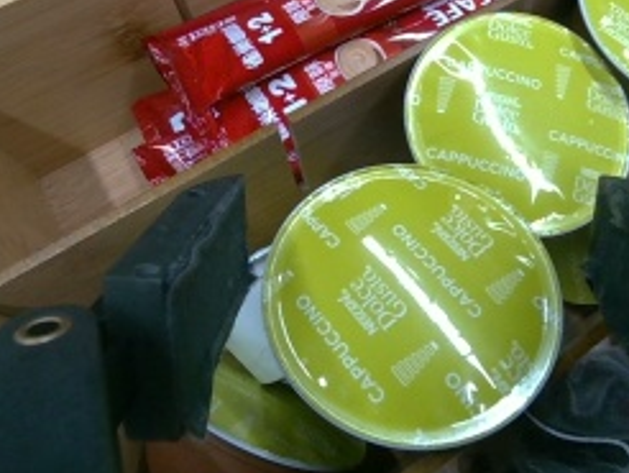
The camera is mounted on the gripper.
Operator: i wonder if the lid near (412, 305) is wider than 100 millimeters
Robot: no
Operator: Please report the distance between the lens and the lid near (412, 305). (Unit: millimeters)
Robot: 95
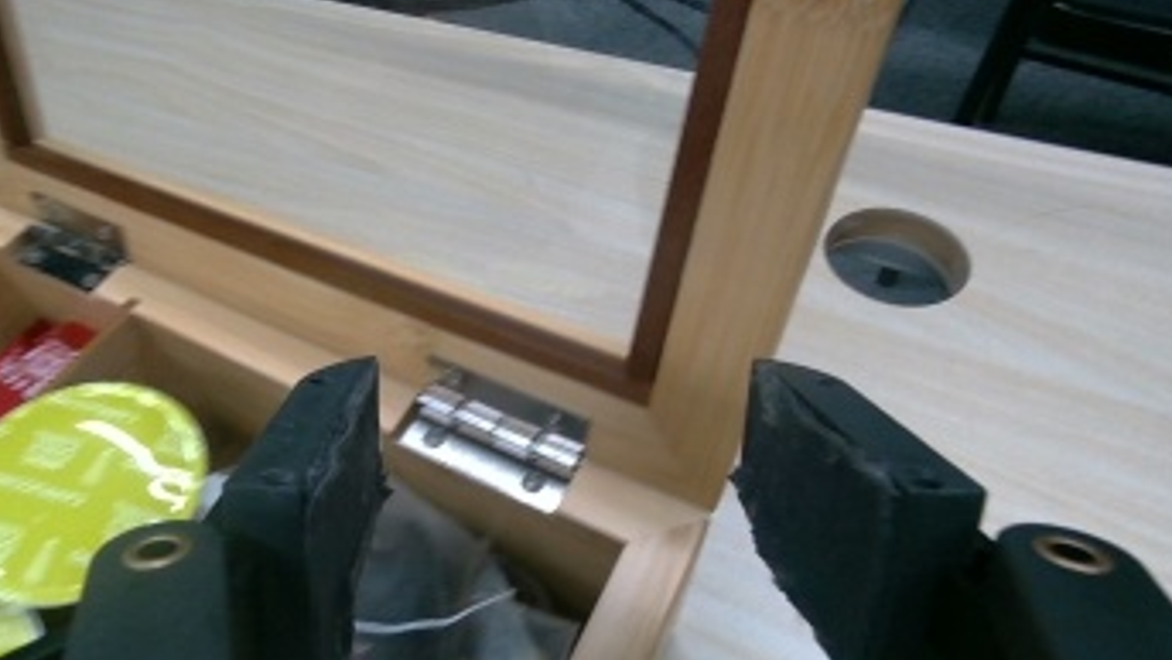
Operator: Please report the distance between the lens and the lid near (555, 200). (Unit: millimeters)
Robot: 307
